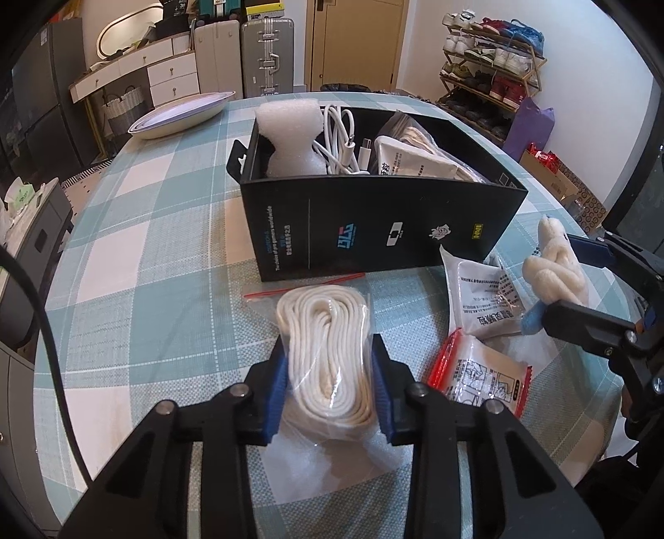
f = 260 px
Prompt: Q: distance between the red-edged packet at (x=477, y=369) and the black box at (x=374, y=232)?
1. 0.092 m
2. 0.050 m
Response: 1

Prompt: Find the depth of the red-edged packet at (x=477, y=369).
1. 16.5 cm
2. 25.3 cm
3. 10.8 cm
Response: 3

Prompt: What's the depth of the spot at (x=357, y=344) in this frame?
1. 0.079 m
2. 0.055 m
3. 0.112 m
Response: 3

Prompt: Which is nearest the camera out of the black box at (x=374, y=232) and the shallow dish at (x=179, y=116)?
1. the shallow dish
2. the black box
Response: 2

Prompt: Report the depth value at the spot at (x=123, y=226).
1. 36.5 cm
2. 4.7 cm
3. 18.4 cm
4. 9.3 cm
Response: 3

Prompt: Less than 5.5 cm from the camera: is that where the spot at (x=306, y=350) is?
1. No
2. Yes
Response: 1

